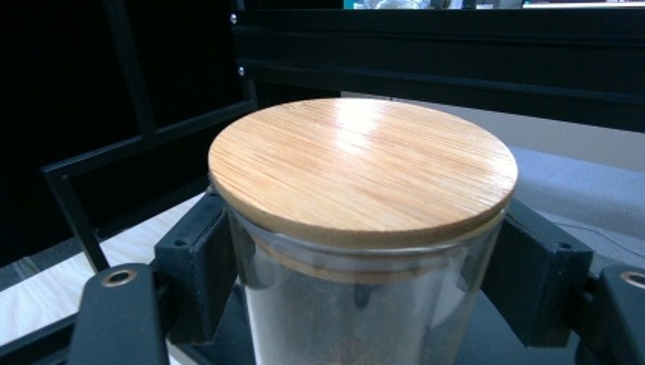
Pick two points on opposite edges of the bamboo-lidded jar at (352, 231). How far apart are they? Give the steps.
Real size ≈ 5.1 cm
Opposite edges: (234, 232), (497, 230)
Apparent size = √((497 - 234)² + (232 - 230)²) = 263 px
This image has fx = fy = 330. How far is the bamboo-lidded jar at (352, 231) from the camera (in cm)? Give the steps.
Depth = focal length × real size / apparent size = 330 × 5.1 / 263 = 6.4 cm
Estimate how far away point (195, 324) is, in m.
0.073
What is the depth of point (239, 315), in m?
0.273
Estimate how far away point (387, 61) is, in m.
0.261
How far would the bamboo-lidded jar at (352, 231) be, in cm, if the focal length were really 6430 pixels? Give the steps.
Depth = focal length × real size / apparent size = 6430 × 5.1 / 263 = 124.7 cm
